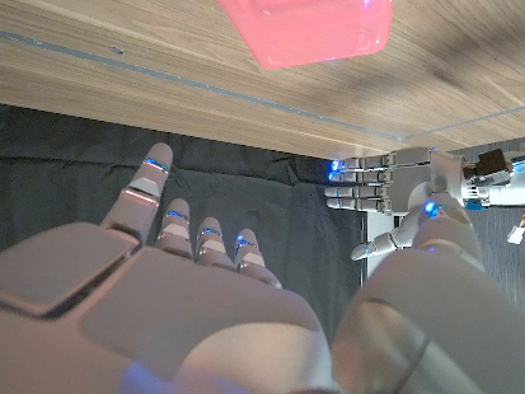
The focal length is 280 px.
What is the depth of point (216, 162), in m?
0.794
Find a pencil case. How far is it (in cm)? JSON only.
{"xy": [301, 10], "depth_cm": 26.8}
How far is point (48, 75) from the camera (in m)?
0.403
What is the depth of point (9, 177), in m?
0.572
